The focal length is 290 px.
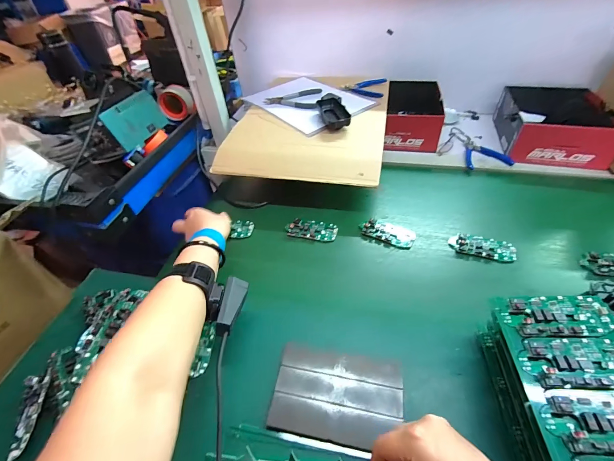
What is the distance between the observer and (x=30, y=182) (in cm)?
54.3

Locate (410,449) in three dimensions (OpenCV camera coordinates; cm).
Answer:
(8.4, 17.8, 23.8)

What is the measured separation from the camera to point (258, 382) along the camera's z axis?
37.7 cm

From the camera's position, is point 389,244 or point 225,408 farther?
point 389,244

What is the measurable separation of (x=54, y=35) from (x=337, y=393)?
1209 mm

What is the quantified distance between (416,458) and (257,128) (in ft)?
2.028

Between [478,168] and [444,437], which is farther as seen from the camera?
[478,168]

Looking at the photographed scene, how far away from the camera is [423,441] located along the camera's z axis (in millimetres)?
235

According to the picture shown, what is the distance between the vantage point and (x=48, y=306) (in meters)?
0.585

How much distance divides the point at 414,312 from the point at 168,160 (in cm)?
60.5

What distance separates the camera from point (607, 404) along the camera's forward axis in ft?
0.839

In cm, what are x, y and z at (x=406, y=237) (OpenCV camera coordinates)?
(17.7, 1.2, 52.2)

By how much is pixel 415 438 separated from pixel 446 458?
23 mm

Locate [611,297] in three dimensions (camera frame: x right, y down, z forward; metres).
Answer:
(0.424, 0.093, 0.407)

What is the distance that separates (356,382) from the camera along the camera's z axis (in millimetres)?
349

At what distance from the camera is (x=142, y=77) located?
92.0 cm

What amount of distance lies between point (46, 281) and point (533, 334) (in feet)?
2.630

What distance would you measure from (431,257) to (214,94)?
579 millimetres

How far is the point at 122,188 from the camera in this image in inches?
21.32

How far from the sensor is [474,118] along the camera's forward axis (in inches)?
31.58

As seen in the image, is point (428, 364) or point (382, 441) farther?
point (428, 364)

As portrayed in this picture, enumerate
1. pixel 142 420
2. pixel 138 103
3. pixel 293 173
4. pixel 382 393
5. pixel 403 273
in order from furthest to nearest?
pixel 138 103, pixel 293 173, pixel 403 273, pixel 382 393, pixel 142 420

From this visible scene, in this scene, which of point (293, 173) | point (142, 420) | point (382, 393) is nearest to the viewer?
point (142, 420)
